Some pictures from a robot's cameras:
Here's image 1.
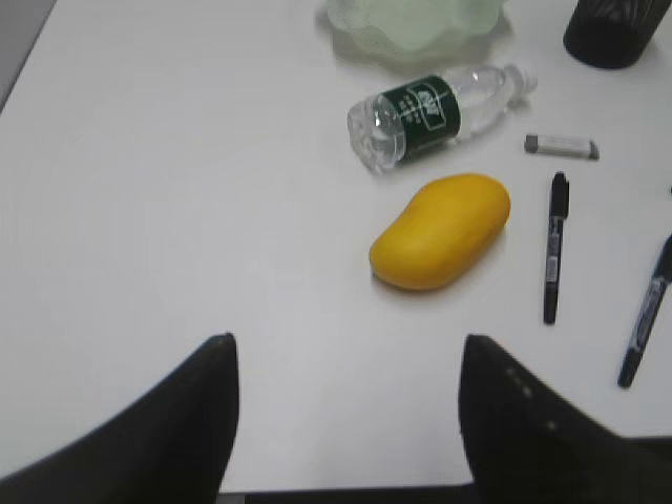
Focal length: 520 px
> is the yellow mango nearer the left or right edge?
right
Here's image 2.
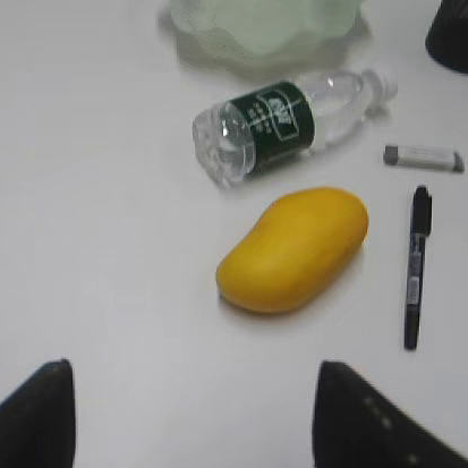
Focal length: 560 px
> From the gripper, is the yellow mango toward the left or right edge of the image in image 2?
right
